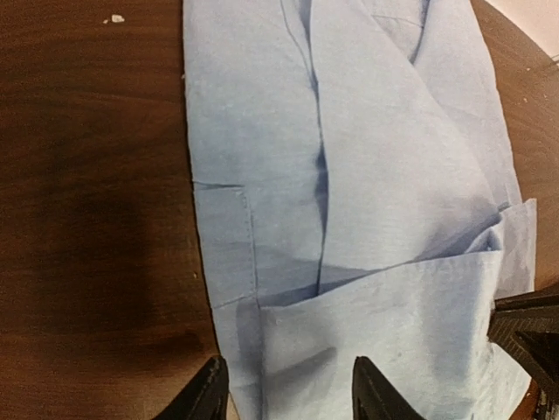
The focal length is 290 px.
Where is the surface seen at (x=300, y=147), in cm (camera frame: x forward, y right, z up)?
(12.4, 0.6, 3.1)

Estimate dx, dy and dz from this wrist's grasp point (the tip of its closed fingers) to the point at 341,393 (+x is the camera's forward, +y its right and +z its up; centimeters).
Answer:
(2.0, 2.3, -2.4)

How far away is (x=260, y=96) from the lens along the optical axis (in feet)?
0.400

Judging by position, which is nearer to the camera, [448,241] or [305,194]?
[305,194]

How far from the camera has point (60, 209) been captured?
100mm

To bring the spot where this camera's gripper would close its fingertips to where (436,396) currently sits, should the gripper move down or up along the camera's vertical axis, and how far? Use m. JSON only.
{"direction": "down", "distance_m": 0.053}

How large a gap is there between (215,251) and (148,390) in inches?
2.83

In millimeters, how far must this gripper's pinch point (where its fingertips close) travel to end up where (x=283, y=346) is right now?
15

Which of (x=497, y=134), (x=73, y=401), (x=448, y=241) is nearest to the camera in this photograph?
(x=73, y=401)

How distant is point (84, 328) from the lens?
0.099 m

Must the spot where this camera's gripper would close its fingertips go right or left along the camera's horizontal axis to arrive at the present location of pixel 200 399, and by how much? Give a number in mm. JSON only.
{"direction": "left", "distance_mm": 24}

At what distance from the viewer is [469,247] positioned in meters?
0.148

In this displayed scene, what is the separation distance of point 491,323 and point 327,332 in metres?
0.095

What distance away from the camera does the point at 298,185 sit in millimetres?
123

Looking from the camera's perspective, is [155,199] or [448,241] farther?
[448,241]

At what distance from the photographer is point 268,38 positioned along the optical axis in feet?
0.418

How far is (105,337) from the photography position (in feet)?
0.335

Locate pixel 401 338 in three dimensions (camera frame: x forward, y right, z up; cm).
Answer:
(13.3, 5.8, -6.0)

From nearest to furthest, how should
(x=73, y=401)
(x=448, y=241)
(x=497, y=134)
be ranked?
(x=73, y=401), (x=448, y=241), (x=497, y=134)

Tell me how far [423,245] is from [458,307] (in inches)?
1.61

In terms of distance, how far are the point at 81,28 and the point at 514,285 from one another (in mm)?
331

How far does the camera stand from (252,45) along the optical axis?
0.124 m

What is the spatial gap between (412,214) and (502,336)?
0.280ft

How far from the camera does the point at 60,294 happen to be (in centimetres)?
9.7

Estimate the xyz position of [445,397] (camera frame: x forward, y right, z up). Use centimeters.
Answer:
(13.9, 9.7, -10.9)

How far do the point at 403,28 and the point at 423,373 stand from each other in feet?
0.703

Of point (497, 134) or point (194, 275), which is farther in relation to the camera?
point (497, 134)
